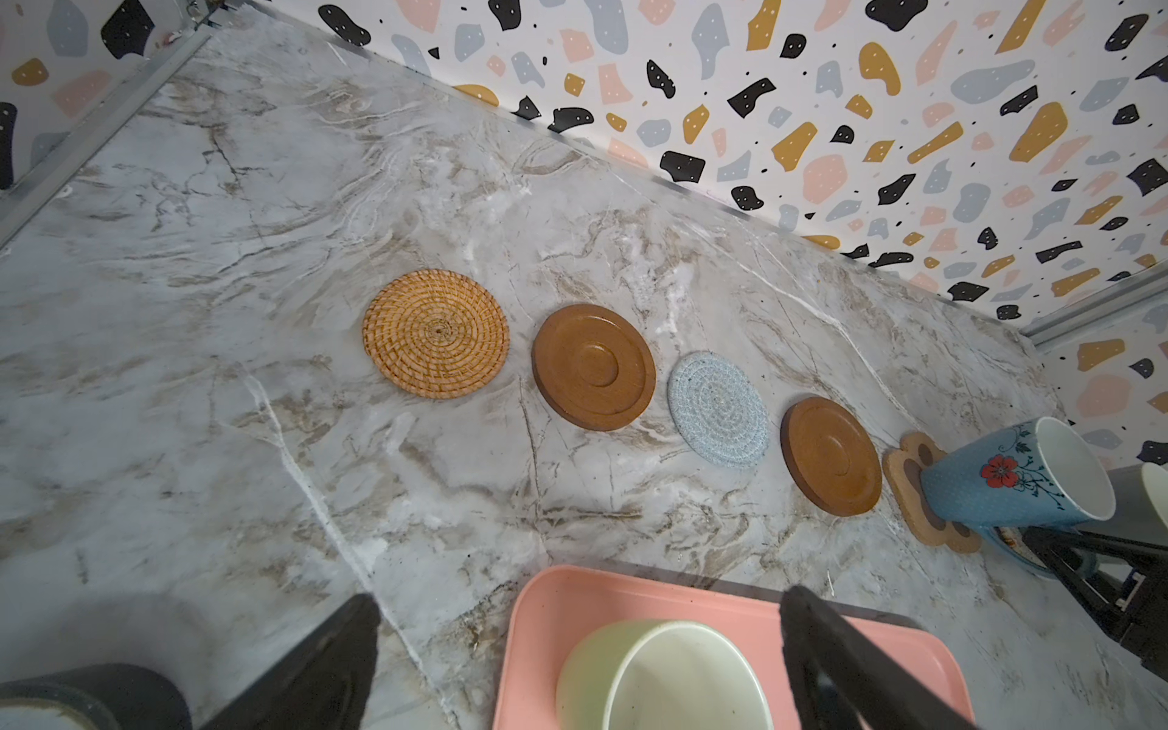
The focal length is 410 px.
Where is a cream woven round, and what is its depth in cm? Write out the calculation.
Pixel: (435, 333)
Endpoints: (396, 280), (478, 389)
Size in the image = √((478 − 396)² + (389 − 280)²) = 136 px
Actual size ≈ 10.5 cm
Distance = focal length × actual size / size in the image = 410 × 10.5 / 136 = 31.7 cm
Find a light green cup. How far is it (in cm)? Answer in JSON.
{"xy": [646, 675], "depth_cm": 24.8}
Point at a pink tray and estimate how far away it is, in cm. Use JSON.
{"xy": [573, 599], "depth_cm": 27.4}
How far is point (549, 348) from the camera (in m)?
0.34
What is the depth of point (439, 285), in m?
0.33
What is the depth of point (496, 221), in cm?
38.7
